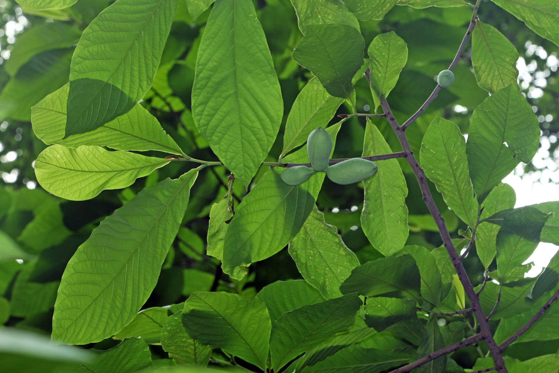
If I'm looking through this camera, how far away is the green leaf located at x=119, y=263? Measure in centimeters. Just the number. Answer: 59.2
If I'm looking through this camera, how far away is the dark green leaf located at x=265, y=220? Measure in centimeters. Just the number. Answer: 61.5
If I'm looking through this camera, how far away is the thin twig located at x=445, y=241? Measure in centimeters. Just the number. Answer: 59.4
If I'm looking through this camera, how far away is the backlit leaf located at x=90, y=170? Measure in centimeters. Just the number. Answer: 67.2
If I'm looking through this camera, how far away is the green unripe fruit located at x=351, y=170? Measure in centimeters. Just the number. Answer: 57.7
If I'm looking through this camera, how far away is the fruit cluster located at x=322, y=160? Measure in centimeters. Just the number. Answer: 58.8
